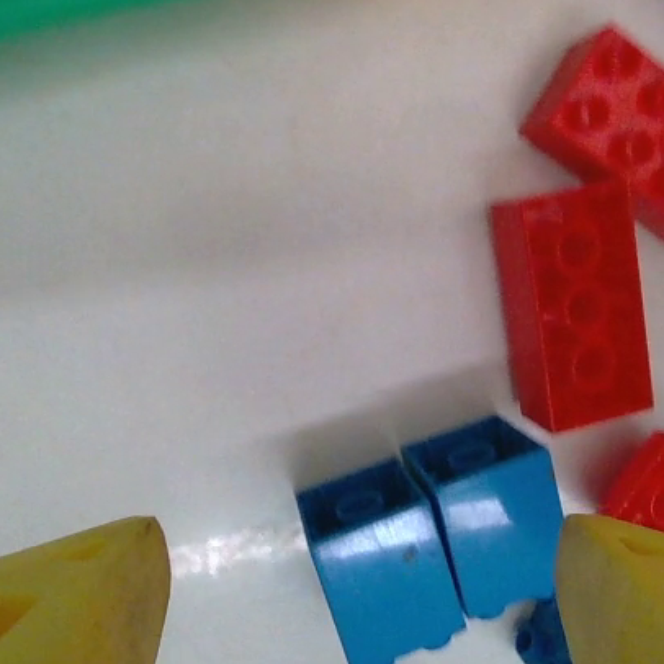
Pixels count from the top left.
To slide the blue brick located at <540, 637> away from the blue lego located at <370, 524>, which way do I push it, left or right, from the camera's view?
Right.

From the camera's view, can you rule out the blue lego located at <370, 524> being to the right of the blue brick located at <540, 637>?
Yes.

